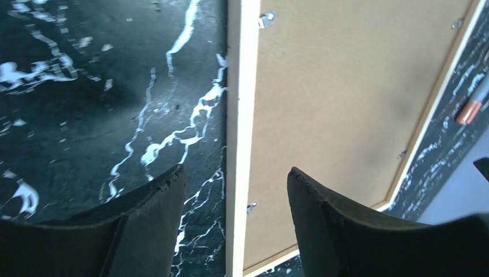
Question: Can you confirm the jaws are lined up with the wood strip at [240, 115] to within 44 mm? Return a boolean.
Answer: true

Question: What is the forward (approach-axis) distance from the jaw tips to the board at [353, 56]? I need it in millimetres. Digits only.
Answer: 142

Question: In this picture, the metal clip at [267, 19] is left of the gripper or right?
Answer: right

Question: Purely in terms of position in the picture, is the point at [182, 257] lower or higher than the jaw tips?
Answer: lower

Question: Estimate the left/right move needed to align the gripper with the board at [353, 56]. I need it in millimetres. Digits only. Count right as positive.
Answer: 116

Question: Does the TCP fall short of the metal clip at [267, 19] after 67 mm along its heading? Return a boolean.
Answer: true

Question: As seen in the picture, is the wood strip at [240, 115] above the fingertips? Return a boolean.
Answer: true

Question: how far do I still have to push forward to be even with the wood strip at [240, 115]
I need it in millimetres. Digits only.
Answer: 66

